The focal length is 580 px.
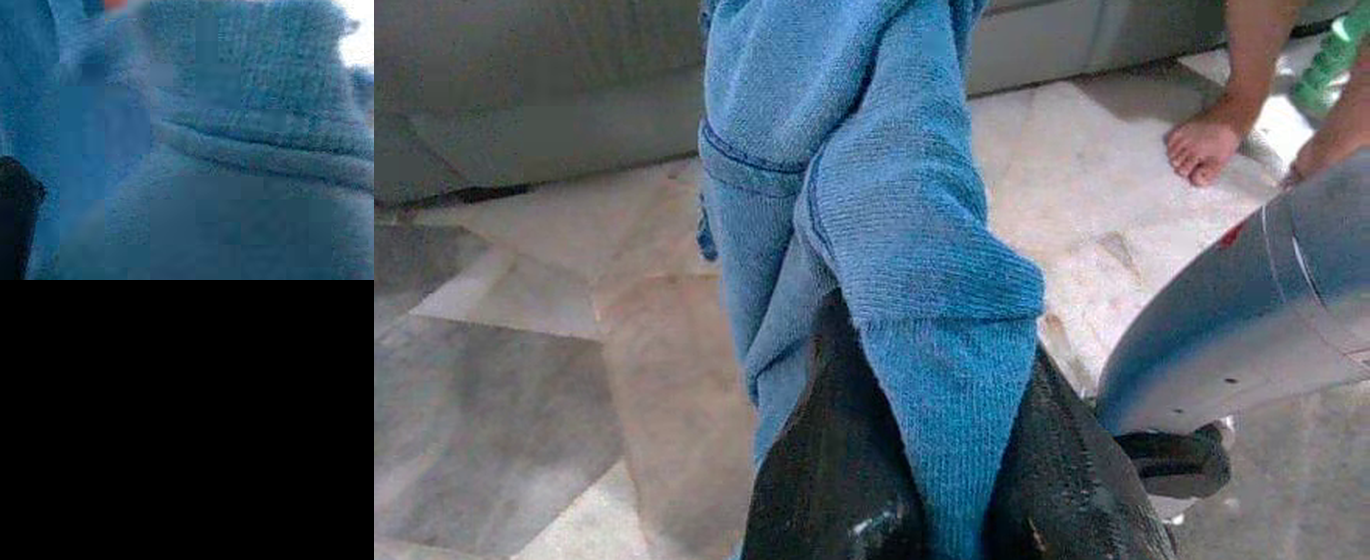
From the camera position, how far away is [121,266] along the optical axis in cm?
7.4

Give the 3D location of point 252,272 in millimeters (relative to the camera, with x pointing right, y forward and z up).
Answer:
(8, 66, -15)

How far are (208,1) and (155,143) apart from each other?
1.9 centimetres

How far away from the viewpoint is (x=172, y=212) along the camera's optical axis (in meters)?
0.07

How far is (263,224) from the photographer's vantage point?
0.07m

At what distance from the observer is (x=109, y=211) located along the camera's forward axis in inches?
3.05

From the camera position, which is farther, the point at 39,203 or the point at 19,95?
the point at 19,95

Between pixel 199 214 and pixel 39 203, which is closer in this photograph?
pixel 199 214

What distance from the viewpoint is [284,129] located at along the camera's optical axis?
0.07 meters

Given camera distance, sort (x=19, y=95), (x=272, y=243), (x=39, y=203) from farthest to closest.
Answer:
(x=19, y=95), (x=39, y=203), (x=272, y=243)

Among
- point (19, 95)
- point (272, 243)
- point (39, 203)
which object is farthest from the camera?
point (19, 95)

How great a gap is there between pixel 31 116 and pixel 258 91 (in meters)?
0.07

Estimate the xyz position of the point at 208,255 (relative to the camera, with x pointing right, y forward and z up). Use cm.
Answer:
(0.3, 6.9, -1.4)

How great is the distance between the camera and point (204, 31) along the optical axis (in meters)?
0.07

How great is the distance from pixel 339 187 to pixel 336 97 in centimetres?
1.0

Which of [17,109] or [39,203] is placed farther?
[17,109]

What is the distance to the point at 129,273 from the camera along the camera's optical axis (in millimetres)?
73

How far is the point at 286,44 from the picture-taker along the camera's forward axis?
67 millimetres

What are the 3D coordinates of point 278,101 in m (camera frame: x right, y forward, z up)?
(0.010, 0.067, 0.004)

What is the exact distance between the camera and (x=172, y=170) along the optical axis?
0.237 ft

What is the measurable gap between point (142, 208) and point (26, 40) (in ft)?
0.21

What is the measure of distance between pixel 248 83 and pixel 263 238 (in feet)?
0.06
